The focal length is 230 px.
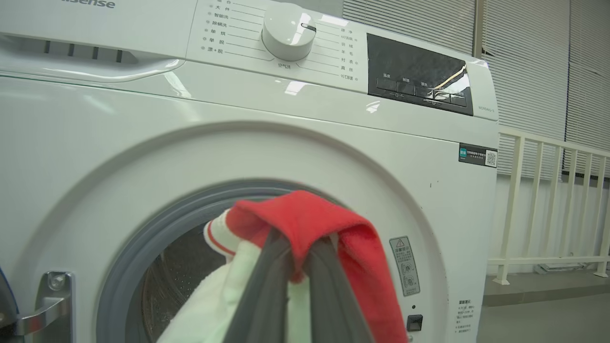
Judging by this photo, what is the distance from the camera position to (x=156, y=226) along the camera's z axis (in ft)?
0.671

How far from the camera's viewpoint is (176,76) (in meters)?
0.200

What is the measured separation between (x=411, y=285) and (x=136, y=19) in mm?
399

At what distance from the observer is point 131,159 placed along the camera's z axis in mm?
196

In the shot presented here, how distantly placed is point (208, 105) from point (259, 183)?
8.5 cm

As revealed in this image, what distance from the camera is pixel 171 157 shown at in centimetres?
20.6

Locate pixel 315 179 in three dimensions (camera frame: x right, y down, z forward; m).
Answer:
(0.014, 0.013, 0.237)

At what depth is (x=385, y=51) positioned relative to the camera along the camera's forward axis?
0.266 metres

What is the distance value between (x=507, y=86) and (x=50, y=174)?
1.356 meters

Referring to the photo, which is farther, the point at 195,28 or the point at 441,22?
the point at 441,22

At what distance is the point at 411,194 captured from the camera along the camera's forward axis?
0.842 ft

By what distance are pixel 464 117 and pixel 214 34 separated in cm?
30.2

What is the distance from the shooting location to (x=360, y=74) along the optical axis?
0.253 m

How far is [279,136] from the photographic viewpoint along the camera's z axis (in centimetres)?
22.9

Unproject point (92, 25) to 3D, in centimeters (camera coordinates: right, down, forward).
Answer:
(-17.8, -12.2, 18.6)

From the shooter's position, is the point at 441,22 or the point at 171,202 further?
the point at 441,22

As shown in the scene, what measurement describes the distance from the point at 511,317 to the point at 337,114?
135.3 cm

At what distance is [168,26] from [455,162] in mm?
336

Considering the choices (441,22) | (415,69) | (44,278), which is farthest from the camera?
(441,22)

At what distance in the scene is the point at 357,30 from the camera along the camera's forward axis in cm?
25.8

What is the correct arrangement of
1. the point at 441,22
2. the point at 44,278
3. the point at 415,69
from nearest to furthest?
the point at 44,278
the point at 415,69
the point at 441,22

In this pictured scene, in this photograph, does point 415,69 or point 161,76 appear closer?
point 161,76

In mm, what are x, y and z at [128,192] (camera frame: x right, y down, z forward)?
(-150, 22, 197)
